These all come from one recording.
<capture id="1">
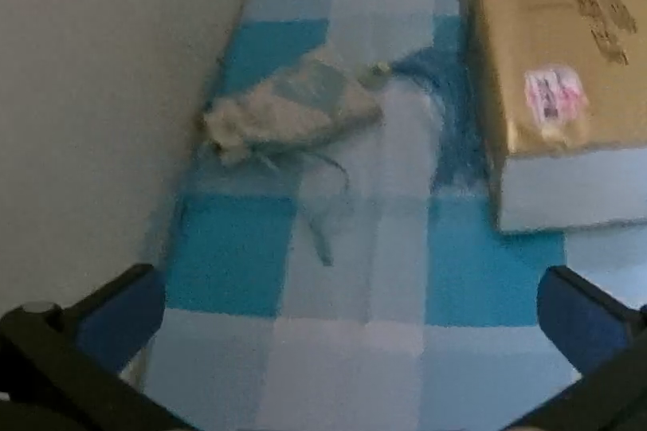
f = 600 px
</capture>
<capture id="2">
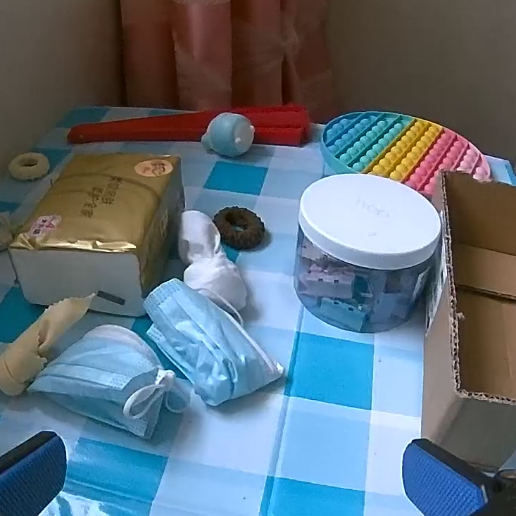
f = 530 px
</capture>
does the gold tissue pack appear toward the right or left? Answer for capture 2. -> left
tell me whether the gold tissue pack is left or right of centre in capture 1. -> right
